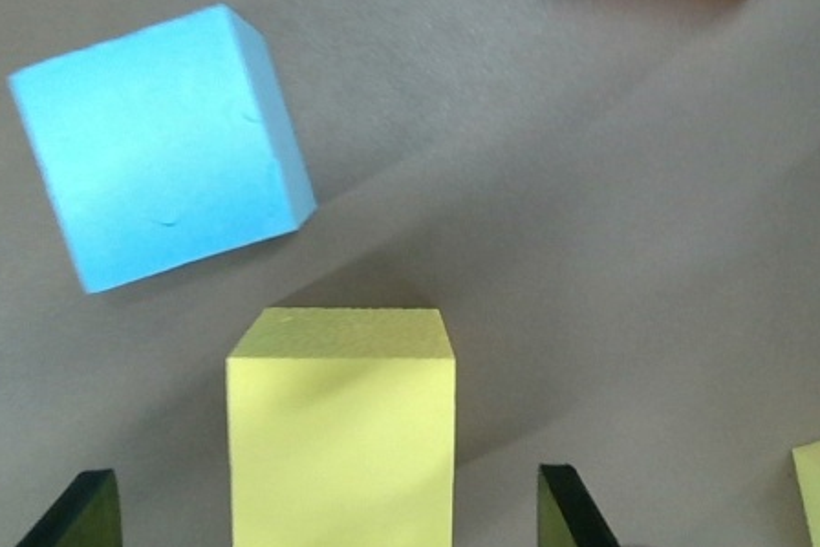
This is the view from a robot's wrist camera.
Q: After a quarter turn clockwise, is the light blue block at (x=161, y=147) below or above the yellow block at (x=339, y=441)?
A: Above.
Q: Suppose a detector swapped the horizontal pixel positions of the light blue block at (x=161, y=147) and the yellow block at (x=339, y=441), with x growing rightward. Would the x-value it gives the light blue block at (x=161, y=147) be too large or too small?
A: Too large.
